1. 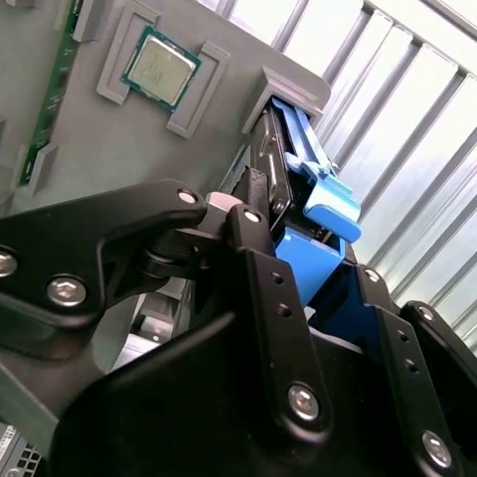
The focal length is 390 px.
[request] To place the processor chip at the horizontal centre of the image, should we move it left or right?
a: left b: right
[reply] b
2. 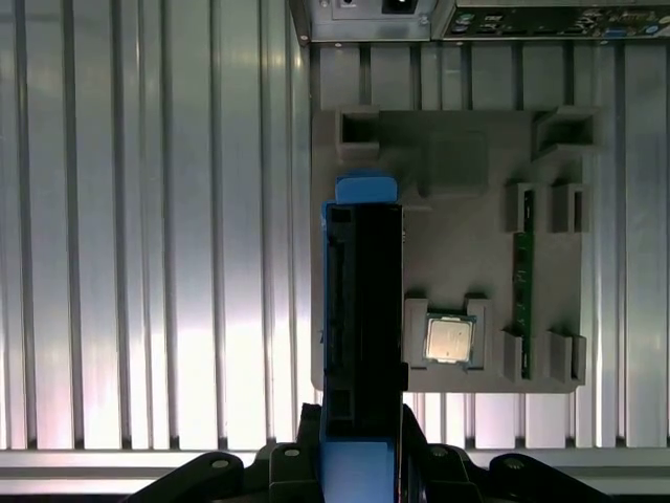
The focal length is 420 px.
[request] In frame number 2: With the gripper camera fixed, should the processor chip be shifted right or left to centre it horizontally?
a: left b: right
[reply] a
